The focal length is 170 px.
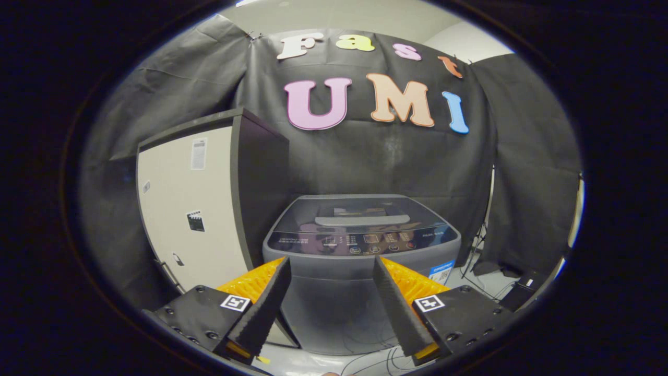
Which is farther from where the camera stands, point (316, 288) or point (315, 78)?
point (315, 78)

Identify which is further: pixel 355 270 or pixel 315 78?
pixel 315 78

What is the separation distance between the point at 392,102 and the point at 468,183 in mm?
555

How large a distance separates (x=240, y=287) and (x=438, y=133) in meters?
0.830

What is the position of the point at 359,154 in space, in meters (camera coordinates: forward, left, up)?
(0.630, -0.077, 0.176)

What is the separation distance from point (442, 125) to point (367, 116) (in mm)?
360

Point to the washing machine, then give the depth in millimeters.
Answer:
(360,261), 228 millimeters

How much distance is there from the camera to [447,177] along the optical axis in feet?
2.127

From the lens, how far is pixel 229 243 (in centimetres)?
24.5

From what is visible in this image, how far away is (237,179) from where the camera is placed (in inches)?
8.73

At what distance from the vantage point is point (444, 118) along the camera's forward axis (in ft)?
2.006

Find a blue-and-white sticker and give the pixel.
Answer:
(441,271)

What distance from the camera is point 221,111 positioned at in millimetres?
567

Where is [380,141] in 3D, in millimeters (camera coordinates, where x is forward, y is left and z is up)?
(622, -160, 236)

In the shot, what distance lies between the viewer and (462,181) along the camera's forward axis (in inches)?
25.66

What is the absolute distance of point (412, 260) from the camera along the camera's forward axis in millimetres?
229

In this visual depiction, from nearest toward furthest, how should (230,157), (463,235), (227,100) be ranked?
(230,157) → (227,100) → (463,235)

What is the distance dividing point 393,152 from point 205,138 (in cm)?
61.4

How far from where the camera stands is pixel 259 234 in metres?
0.294

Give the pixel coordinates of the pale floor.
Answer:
(485,284)

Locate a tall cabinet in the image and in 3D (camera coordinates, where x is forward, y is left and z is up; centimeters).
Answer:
(193, 209), at (22.8, 26.7, -3.0)
